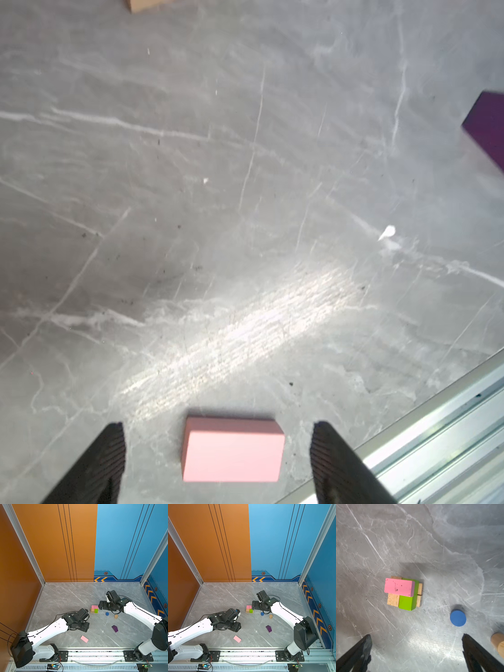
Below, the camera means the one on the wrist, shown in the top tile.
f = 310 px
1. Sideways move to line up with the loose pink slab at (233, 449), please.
Right 10 millimeters
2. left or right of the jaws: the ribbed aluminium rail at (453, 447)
Right
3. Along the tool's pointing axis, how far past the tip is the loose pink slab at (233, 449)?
56 millimeters
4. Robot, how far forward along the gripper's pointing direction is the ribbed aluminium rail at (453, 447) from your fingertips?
89 millimeters
